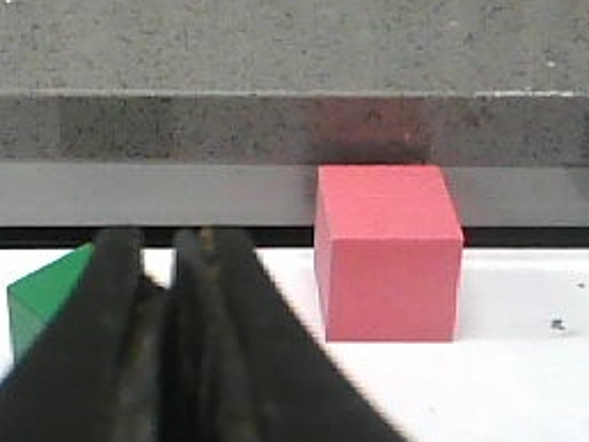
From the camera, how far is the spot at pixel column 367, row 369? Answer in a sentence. The distance between the lens and the spot at pixel column 367, row 369 is 0.533 metres.
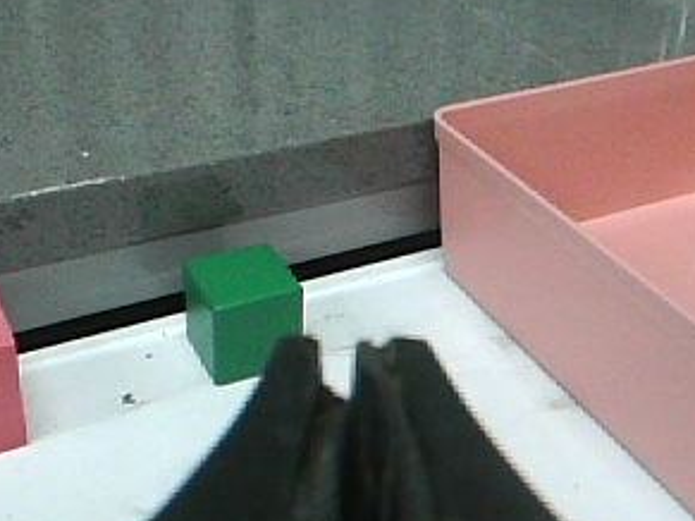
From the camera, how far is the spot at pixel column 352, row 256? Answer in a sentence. The distance between the lens and the spot at pixel column 352, row 256 is 0.710 metres.
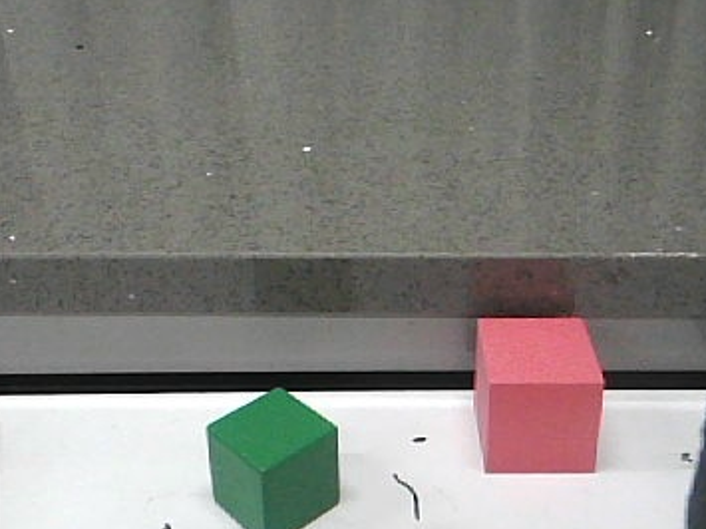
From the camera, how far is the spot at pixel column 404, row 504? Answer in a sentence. The distance between the lens and the spot at pixel column 404, row 504 is 0.514 metres.
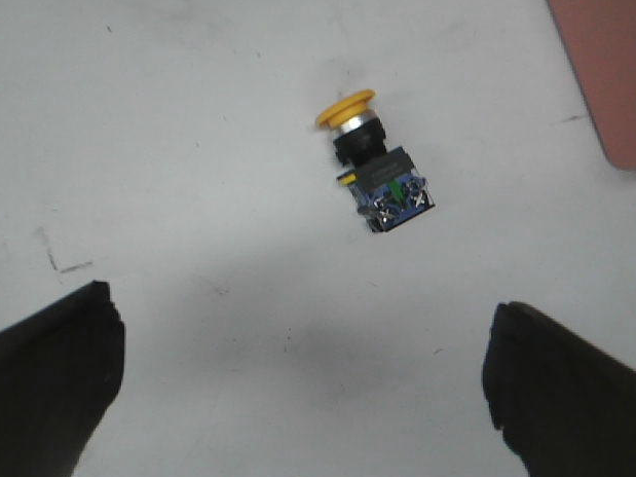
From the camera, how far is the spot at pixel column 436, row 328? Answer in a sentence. The distance between the lens and the spot at pixel column 436, row 328 is 0.301 metres.
